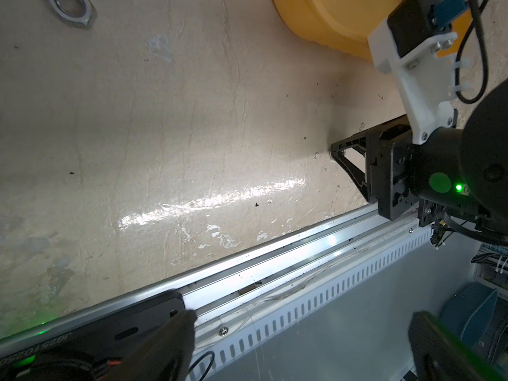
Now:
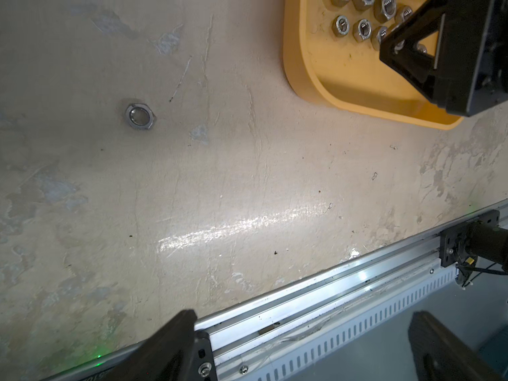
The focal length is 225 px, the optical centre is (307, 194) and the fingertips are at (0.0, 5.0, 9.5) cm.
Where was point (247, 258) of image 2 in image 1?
[224, 210]
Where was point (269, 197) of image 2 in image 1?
[248, 140]
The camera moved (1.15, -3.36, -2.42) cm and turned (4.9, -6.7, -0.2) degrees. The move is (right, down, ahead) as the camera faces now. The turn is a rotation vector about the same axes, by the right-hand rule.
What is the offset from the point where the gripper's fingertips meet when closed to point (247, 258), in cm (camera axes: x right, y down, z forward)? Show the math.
Match in image 1: (224, 210)
Lens distortion: small, but non-square pixels can throw off triangulation
Depth by eye ≈ 24.8 cm
Right of the camera ≈ -6.6 cm
Down from the camera ≈ 6.6 cm
From the fingertips = (right, down, depth) - fingertips = (-6.6, 6.6, 24.8) - (0.0, 5.0, 9.5) = (-6.6, 1.6, 15.3) cm
Between the fingers? no
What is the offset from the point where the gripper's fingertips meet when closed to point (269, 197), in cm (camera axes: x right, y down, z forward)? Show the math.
Match in image 1: (248, 140)
Lens distortion: small, but non-square pixels can throw off triangulation
Depth by eye ≈ 24.6 cm
Right of the camera = (x - centre x) * depth / focal length = (269 - 307) * 24.6 / 225 = -4.2 cm
Down from the camera = (y - centre y) * depth / focal length = (197 - 194) * 24.6 / 225 = 0.3 cm
From the fingertips = (right, down, depth) - fingertips = (-4.2, 0.3, 24.6) - (0.0, 5.0, 9.5) = (-4.2, -4.7, 15.1) cm
Between the fingers? no
